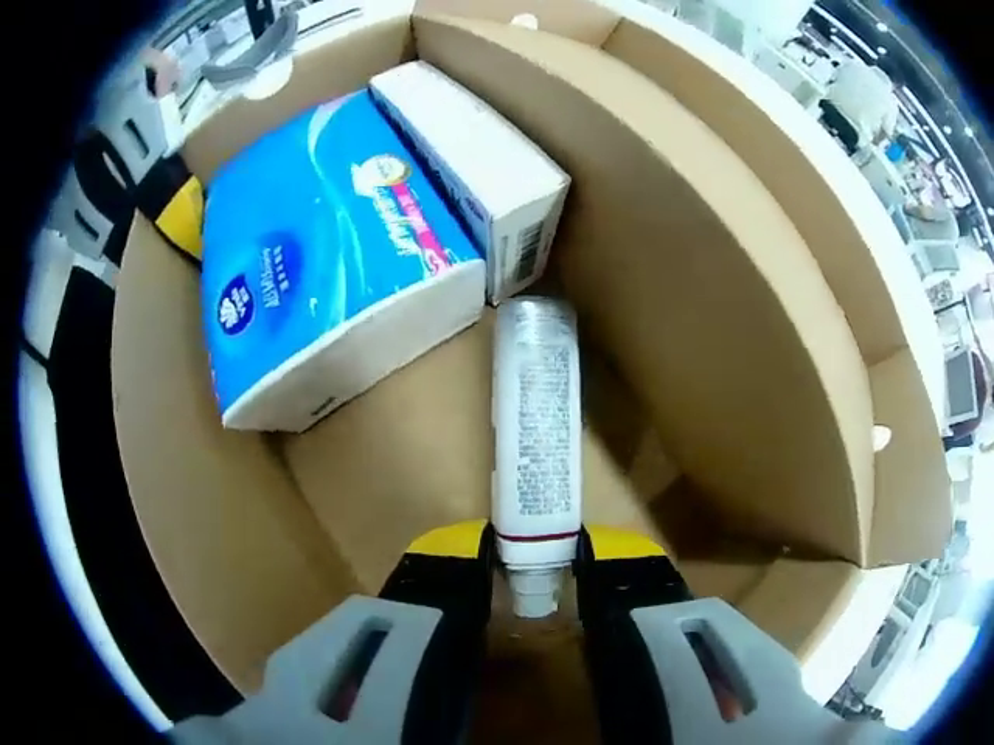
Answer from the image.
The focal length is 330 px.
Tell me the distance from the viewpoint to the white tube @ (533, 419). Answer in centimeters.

10 cm.

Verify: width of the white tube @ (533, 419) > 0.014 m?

Yes.

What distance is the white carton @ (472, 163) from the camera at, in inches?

3 in.

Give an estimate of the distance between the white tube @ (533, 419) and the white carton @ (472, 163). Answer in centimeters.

8 cm.

